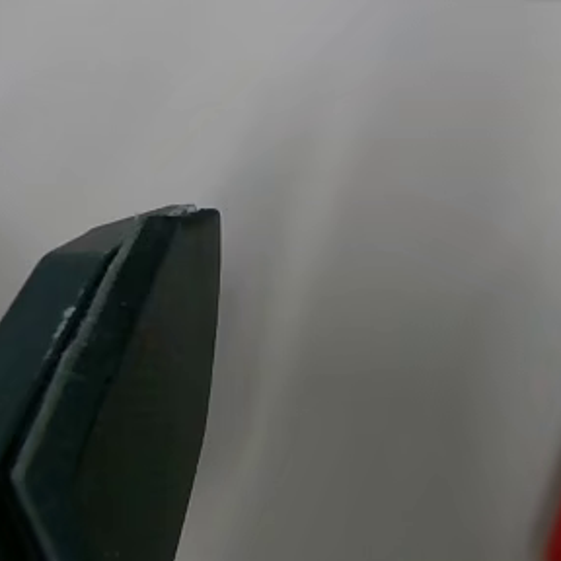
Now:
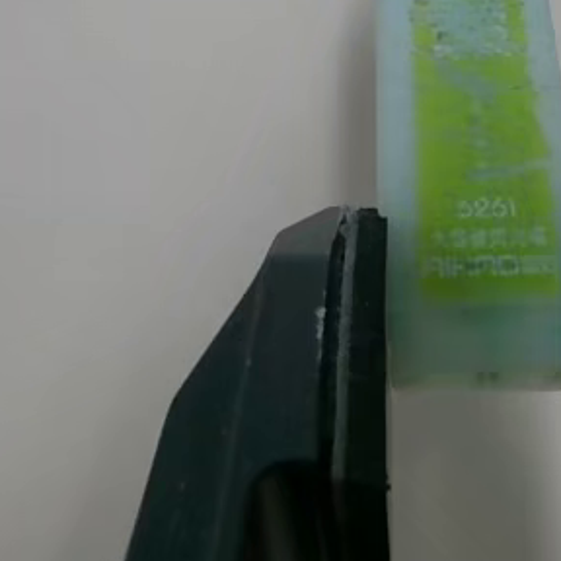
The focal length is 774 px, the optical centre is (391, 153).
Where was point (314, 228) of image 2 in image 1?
on the gripper
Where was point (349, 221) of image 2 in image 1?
on the gripper
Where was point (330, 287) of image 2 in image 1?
on the gripper
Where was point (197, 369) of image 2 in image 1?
on the gripper
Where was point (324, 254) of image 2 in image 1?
on the gripper
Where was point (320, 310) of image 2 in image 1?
on the gripper
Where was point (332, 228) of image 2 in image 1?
on the gripper
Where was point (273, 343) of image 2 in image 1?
on the gripper
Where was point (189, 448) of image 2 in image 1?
on the gripper
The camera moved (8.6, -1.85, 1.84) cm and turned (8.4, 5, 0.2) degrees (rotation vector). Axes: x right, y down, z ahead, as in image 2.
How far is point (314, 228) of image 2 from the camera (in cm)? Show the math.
In image 1: it moves with the camera, so can't triangulate
Depth by eye ≈ 8.6 cm
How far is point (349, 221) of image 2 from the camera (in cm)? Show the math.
In image 1: it moves with the camera, so can't triangulate
Depth by eye ≈ 8.7 cm
